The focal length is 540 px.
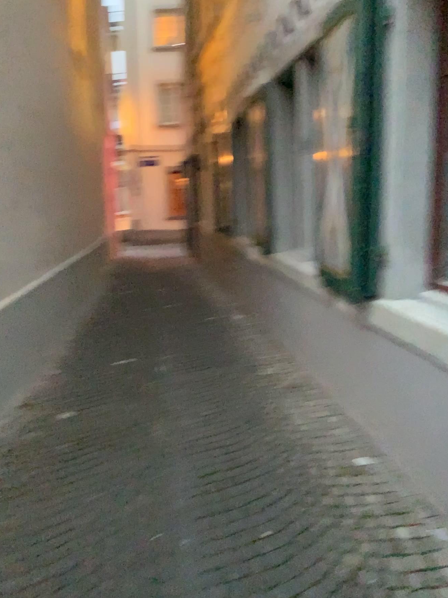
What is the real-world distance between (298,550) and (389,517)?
0.43 meters

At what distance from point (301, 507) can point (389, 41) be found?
2.12 meters

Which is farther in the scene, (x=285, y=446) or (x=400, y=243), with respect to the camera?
(x=285, y=446)

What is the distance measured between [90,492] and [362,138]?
2.10 m

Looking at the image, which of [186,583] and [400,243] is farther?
[400,243]

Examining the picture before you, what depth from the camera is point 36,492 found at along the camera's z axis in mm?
2524

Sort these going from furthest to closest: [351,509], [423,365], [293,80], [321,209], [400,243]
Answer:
[293,80], [321,209], [400,243], [351,509], [423,365]

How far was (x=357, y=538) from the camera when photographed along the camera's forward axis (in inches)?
83.7

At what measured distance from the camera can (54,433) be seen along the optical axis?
3184 millimetres

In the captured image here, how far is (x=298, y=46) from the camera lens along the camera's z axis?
3286mm

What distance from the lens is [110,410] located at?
3.59 m

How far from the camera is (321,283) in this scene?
2.88 m

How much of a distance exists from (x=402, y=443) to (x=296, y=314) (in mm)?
1607

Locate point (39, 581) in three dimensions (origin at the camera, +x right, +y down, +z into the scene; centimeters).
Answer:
(-65, 99, 193)

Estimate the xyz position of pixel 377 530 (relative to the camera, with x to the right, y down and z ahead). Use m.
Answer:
(0.61, 0.92, 2.16)

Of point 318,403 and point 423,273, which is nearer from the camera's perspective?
point 423,273

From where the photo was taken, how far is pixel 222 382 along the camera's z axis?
4.10m

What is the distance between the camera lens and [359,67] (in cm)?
247

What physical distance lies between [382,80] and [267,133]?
7.49 feet

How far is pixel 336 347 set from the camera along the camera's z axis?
3044 millimetres

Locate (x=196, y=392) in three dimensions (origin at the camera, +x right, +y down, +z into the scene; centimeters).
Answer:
(-20, 68, 392)

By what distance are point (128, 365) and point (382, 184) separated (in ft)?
9.20

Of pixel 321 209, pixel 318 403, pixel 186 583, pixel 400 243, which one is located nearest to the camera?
pixel 186 583
